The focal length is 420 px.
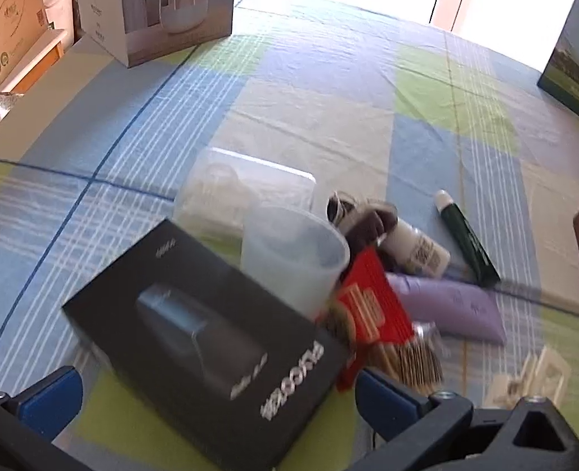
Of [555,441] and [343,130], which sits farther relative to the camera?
[343,130]

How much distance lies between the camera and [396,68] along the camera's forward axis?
17.31 inches

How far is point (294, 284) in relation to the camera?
19.6cm

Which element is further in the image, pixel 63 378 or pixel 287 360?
pixel 287 360

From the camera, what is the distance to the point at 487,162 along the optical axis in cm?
36.7

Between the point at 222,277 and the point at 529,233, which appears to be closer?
the point at 222,277

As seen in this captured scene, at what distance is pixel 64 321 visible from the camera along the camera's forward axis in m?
0.214

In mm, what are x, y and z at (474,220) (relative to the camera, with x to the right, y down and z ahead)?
(150, -15, 317)

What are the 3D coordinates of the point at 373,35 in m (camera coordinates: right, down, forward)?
(0.114, -0.252, 0.484)

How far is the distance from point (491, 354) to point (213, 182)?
0.215 m

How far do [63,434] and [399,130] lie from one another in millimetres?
350

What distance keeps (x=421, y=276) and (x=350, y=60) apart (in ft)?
0.905

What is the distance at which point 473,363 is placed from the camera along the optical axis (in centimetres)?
24.4

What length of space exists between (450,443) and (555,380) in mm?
197

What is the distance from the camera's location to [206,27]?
0.398 metres

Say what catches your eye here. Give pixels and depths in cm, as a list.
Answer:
- black box (204,355): 17.6 cm
- cup (291,255): 19.9 cm

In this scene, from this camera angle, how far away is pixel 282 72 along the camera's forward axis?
0.395 m

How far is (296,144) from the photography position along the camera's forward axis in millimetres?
333
